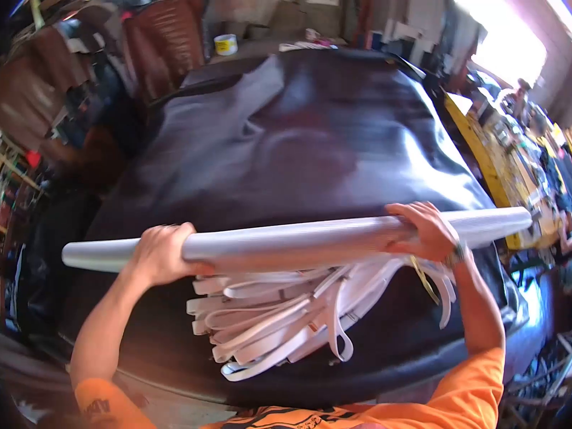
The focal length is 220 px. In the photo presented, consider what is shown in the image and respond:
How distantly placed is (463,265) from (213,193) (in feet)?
1.621

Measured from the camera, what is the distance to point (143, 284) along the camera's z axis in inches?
11.05

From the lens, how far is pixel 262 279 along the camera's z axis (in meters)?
0.378

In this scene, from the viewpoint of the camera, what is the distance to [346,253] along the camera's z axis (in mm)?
357

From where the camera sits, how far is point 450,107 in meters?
1.097

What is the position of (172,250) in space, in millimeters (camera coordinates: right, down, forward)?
(-181, 58, 316)

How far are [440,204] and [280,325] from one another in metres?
0.418

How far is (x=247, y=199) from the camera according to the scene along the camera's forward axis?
42.1 cm

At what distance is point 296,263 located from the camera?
36.5cm

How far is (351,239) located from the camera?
1.127 feet

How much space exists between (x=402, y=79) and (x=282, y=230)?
88.8 centimetres

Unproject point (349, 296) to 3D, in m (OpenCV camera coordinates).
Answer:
(0.122, 0.159, 0.393)

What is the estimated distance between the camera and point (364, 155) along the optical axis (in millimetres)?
515

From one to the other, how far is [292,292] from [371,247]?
167mm

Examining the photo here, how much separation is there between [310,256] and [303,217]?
2.68 inches

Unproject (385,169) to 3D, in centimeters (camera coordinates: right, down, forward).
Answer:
(23.7, -10.7, 47.7)

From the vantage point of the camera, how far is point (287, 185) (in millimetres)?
440
